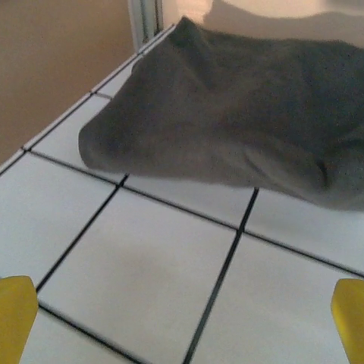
- how do i move the hand so it points straight at the t-shirt located at (257,124), left/right and up/down
- 5.2 cm to the right / 1.6 cm up
- How far forward until the jaws are level with the t-shirt located at (257,124)?
- 13.9 cm
